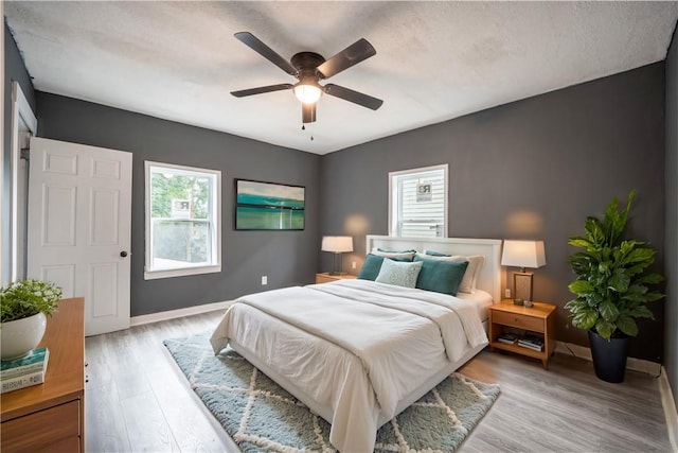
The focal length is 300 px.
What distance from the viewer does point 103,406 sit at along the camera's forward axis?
2.08m

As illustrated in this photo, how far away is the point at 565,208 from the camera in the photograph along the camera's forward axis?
9.75 ft

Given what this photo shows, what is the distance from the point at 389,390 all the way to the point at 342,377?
28cm

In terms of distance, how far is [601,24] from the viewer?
2.06m

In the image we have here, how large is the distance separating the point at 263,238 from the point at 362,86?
9.65 ft

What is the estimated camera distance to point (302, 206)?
215 inches

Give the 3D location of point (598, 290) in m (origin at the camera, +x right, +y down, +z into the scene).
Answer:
(2.11, 0.52, 2.42)

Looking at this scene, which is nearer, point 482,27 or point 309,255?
point 482,27

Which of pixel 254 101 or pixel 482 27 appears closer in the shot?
pixel 482 27

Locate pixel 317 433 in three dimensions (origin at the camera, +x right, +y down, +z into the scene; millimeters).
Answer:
(-133, 1265, 1817)

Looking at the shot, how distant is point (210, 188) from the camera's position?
14.5ft

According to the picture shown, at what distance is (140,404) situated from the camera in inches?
83.4

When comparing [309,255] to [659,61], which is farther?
[309,255]

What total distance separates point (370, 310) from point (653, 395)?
218 cm

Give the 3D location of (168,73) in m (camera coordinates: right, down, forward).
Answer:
(-1.59, -1.43, 2.78)

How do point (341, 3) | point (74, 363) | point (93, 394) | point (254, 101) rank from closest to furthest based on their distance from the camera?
1. point (74, 363)
2. point (341, 3)
3. point (93, 394)
4. point (254, 101)

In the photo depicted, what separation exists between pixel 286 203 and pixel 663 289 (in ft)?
15.2

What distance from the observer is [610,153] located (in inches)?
108

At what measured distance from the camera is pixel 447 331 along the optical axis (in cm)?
230

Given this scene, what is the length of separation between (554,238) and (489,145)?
1248mm

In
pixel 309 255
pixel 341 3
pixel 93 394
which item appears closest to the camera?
pixel 341 3

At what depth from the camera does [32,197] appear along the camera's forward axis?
9.73ft

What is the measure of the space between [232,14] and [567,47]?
251cm
